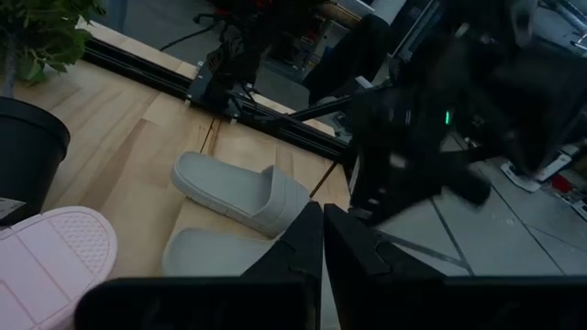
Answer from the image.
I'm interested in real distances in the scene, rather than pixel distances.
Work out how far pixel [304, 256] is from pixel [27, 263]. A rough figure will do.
310 millimeters or so.

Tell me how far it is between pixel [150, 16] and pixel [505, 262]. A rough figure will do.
Close to 4199 millimeters.

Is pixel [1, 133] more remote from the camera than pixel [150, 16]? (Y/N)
N

